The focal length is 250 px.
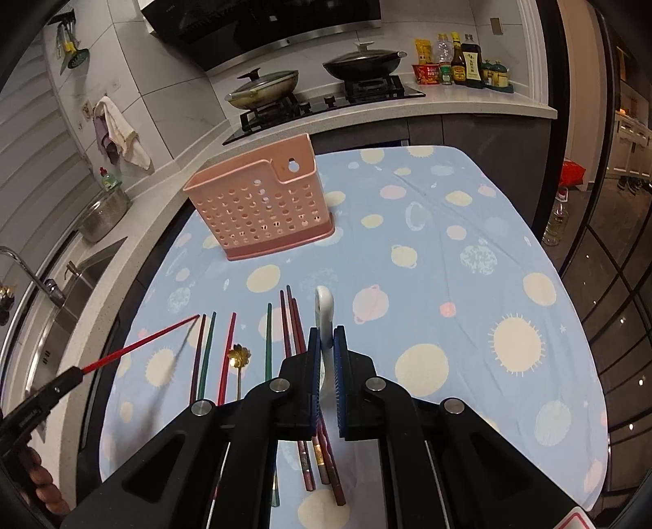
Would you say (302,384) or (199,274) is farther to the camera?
(199,274)

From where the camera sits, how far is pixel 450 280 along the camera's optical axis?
26.8 cm

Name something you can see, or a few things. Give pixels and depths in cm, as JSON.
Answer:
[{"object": "pink holder", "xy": [260, 203], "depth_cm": 32.0}]

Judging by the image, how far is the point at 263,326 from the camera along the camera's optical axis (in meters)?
0.293

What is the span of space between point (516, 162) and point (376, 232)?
0.826m

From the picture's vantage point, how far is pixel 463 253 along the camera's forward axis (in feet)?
0.946

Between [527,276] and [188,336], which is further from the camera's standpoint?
[188,336]

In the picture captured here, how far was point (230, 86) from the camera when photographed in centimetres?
98.3

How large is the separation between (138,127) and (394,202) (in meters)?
0.928

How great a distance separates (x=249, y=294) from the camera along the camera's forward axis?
0.333m

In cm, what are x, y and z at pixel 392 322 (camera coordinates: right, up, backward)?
(6.7, -5.1, -25.5)

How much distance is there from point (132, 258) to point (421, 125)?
0.871 m

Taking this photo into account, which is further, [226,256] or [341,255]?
[226,256]

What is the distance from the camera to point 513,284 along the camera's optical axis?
0.782 ft

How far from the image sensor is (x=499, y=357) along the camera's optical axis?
19.4 cm

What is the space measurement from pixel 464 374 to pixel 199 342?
12.40 inches

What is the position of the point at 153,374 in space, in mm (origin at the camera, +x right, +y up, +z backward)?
(-250, -145, -279)

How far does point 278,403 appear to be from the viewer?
67 millimetres
